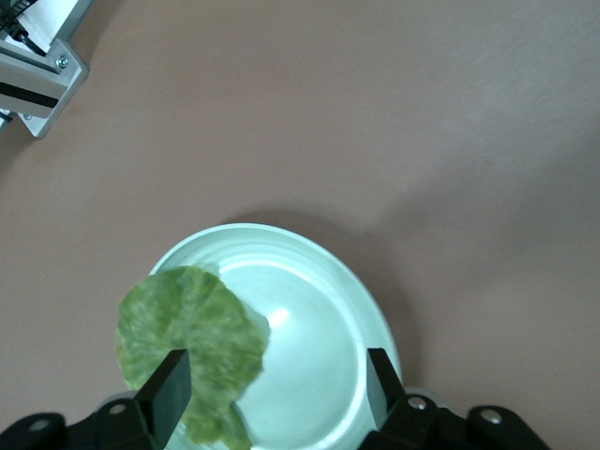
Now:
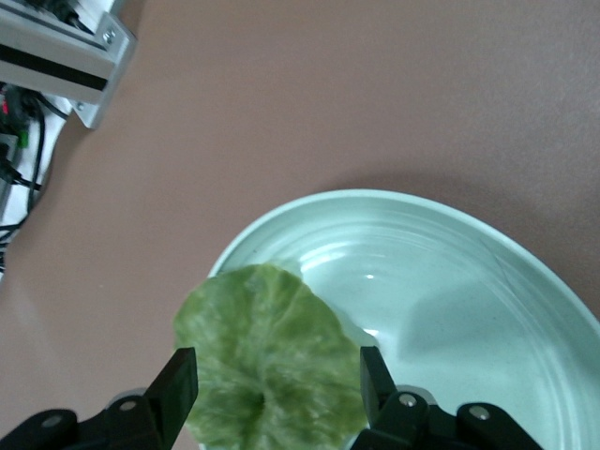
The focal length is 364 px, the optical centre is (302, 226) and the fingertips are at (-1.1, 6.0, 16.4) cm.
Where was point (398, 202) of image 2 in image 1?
[284, 235]
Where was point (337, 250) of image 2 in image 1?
[245, 259]
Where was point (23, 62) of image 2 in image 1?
out of view
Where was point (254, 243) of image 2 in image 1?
[185, 251]
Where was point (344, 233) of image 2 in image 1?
[250, 248]
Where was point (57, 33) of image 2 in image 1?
[10, 58]
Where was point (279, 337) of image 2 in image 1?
[201, 318]
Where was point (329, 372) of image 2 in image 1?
[235, 342]
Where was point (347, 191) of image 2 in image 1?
[251, 224]
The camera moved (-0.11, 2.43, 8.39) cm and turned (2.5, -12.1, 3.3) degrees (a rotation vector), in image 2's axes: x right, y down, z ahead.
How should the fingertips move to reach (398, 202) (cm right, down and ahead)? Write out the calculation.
In image 1: (284, 235)
Lens distortion: small
Without the rotation = (284, 235) rotated by (-2.5, 12.1, -3.3) degrees = (362, 250)
Disparity in y = 250 - 202 = 48 px
Pixels from centre = 250 - 226 = 24 px
Depth = (focal length * move down - pixels from centre * move ahead) / disparity = (364 * 2.43 - 24 * 8.39) / 48 = (884.52 - 201.36) / 48 = 683.16 / 48 = 14.2 cm
Right of the camera = (x - centre x) * depth / focal length = (398 - 302) * 14.2 / 364 = 3.7 cm
Down from the camera = (y - centre y) * depth / focal length = (202 - 226) * 14.2 / 364 = -0.9 cm
Offset = (right, down, depth) - fingertips = (3.7, -0.9, 14.2) - (-1.1, 6.0, 16.4) = (4.8, -6.9, -2.2) cm
Would closing now pinch that exact spot? no
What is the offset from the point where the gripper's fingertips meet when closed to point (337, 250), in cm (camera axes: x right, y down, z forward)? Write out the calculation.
In image 1: (245, 259)
Lens distortion: small
Without the rotation = (245, 259) rotated by (-2.5, 12.1, -3.3) degrees = (325, 276)
Disparity in y = 276 - 250 = 26 px
Pixels from centre = 276 - 226 = 50 px
Depth = (focal length * move down - pixels from centre * move ahead) / disparity = (364 * 2.43 - 50 * 8.39) / 26 = (884.52 - 419.5) / 26 = 465.02 / 26 = 17.9 cm
Right of the camera = (x - centre x) * depth / focal length = (337 - 302) * 17.9 / 364 = 1.7 cm
Down from the camera = (y - centre y) * depth / focal length = (250 - 226) * 17.9 / 364 = 1.2 cm
Offset = (right, down, depth) - fingertips = (1.7, 1.2, 17.9) - (-1.1, 6.0, 16.4) = (2.8, -4.8, 1.5) cm
Would closing now pinch that exact spot? no
